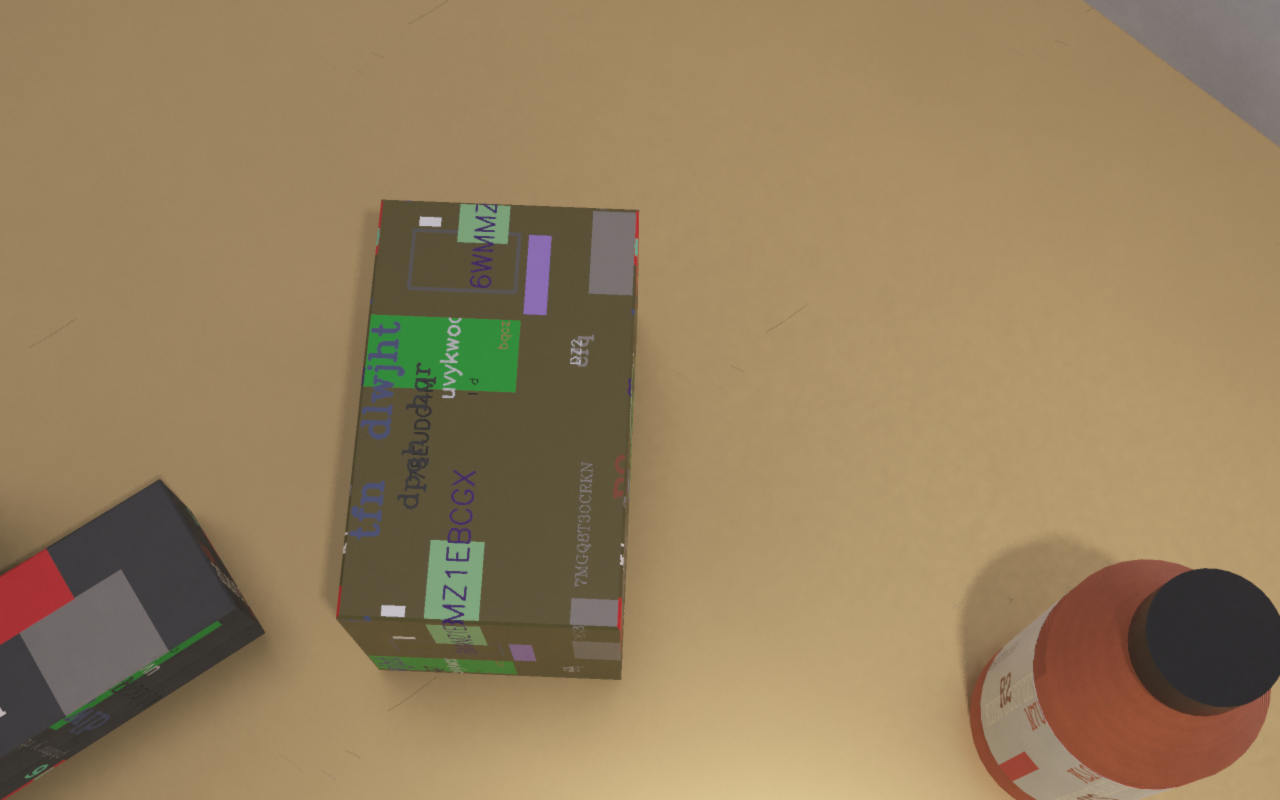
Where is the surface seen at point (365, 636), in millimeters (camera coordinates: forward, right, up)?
(407, -72, -62)

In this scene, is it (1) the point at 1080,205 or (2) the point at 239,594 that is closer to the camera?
(2) the point at 239,594

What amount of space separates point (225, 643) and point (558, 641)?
10.6 cm

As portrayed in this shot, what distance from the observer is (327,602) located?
1.514 ft

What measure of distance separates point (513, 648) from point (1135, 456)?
203 mm

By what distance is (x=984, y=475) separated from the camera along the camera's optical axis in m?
0.476

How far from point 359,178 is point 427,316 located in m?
0.114

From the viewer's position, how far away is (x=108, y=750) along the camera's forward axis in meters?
0.446

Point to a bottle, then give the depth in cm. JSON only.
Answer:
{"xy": [1129, 685], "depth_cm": 34.7}

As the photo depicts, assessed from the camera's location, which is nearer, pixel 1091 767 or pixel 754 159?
pixel 1091 767

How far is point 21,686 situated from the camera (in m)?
0.416

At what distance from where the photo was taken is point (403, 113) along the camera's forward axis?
0.518m

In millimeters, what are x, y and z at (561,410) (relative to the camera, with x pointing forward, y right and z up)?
(405, -20, -3)

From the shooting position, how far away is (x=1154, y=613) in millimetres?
334

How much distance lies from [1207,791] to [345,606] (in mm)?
250

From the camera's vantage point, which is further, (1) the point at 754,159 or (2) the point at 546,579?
(1) the point at 754,159

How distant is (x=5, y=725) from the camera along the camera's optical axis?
1.355 feet

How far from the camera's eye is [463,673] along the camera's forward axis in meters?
0.455
